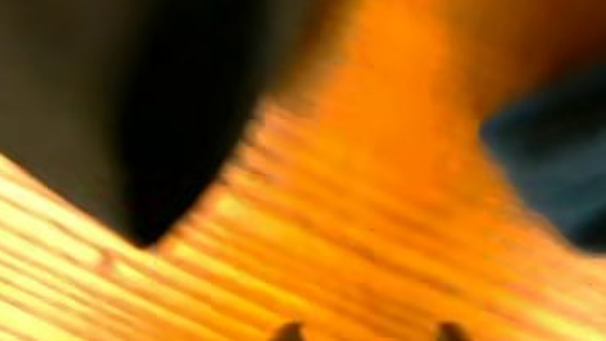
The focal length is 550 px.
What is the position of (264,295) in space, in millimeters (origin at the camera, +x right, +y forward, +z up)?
(-8, 134, -29)

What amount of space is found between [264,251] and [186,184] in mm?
42

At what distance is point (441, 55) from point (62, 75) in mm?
60

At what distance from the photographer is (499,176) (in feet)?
0.347

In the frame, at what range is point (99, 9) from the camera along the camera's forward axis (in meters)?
0.066

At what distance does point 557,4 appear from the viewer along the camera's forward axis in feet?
0.288

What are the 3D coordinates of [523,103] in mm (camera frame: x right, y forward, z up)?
(41, 97, 12)

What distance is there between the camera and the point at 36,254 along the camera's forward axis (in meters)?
0.140

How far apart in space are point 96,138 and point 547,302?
0.326 feet

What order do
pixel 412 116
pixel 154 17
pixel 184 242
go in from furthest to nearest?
pixel 184 242 > pixel 412 116 > pixel 154 17

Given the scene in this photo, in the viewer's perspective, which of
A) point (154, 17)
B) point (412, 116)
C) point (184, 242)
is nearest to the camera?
point (154, 17)

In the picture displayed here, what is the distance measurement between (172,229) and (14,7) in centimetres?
3.8

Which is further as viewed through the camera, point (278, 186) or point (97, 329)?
point (97, 329)

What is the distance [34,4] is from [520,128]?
0.078 meters

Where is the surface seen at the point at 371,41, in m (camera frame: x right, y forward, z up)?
(0.012, 0.097, 0.023)

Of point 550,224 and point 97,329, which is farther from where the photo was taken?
point 97,329

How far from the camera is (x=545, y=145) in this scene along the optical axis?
98mm

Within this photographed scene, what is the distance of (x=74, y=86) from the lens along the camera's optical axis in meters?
0.070

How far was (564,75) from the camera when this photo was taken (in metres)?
0.093

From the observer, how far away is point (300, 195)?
4.61 inches

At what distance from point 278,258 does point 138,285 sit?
0.120 ft

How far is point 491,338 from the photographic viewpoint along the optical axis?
128 mm

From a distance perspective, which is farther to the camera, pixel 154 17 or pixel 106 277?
pixel 106 277
